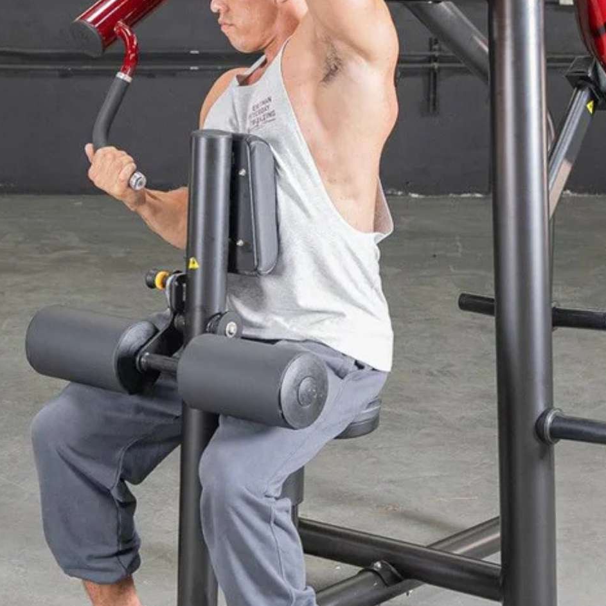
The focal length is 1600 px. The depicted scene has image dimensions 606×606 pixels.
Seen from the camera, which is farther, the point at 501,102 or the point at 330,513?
the point at 330,513

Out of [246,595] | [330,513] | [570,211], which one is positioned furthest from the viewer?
[570,211]

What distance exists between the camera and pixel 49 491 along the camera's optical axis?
2737 mm

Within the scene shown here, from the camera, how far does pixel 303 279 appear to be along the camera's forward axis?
103 inches

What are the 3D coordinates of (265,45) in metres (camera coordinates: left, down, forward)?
(0.06, -0.44, 2.72)

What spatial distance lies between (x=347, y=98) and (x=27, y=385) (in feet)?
8.14

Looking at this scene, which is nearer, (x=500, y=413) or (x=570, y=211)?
(x=500, y=413)

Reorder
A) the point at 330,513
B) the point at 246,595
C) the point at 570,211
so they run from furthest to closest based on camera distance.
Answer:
1. the point at 570,211
2. the point at 330,513
3. the point at 246,595

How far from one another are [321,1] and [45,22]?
6.32m

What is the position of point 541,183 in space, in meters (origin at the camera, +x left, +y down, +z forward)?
(-0.43, -0.22, 2.88)

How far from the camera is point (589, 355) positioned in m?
5.23

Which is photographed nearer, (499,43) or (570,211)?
(499,43)

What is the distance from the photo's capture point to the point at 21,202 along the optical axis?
834 centimetres

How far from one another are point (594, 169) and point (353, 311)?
6.46 meters

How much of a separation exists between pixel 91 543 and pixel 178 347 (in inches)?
14.3

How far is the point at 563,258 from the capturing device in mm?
6954

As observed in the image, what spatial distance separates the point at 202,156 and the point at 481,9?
21.6ft

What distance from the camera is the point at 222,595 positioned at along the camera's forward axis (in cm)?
332

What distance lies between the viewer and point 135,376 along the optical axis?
2670 mm

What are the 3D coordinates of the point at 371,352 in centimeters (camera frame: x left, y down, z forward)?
(-11, 8, 268)

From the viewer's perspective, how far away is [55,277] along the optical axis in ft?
21.0

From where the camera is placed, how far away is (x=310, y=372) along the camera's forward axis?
2.44 meters

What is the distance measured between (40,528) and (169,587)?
48cm
